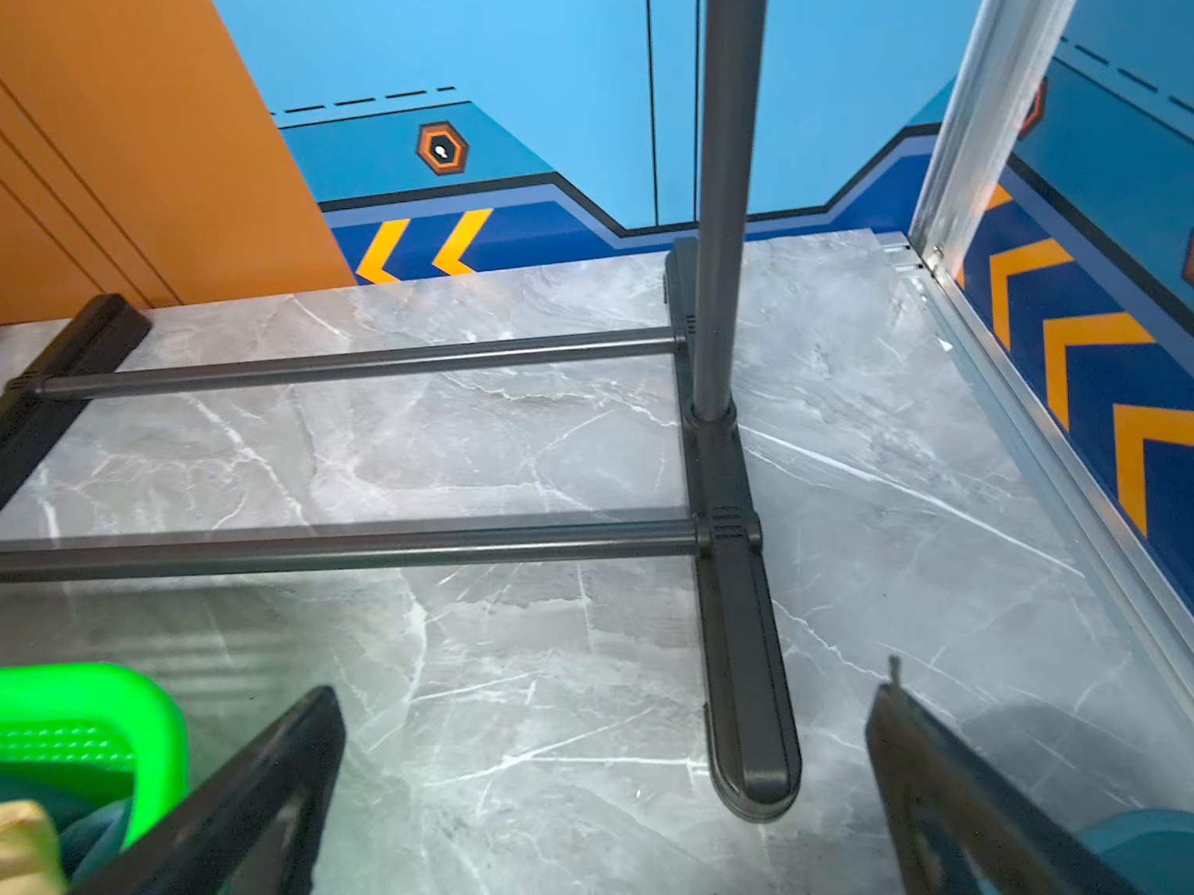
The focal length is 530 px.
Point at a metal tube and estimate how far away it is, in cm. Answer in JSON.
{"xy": [654, 340], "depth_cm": 40.3}
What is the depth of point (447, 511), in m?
0.364
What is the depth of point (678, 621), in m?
0.299
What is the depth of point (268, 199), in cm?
50.0
